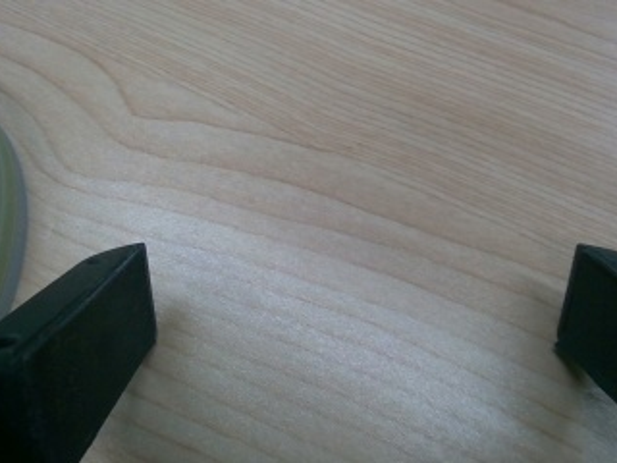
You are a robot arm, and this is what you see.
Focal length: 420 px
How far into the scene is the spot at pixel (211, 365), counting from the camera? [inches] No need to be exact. 4
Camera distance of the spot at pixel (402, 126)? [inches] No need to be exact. 5
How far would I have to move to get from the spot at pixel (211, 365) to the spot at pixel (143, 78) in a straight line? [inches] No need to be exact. 4
